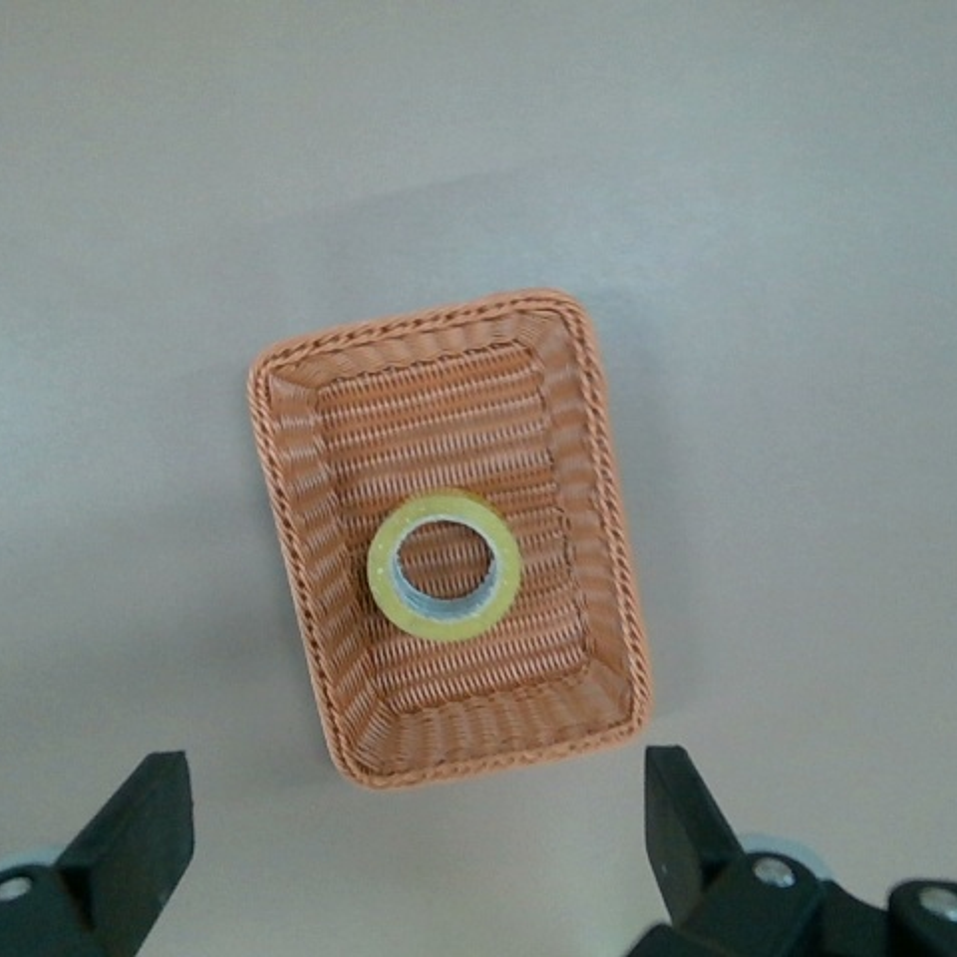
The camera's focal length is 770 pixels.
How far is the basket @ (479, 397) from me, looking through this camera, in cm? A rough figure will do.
About 59 cm.
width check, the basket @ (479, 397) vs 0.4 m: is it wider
No.
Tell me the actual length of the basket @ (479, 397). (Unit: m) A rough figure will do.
About 0.34 m.
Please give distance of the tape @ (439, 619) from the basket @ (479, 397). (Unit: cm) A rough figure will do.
About 17 cm.
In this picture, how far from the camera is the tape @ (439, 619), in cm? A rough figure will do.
About 58 cm.
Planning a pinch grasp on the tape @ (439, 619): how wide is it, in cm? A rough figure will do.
About 11 cm.
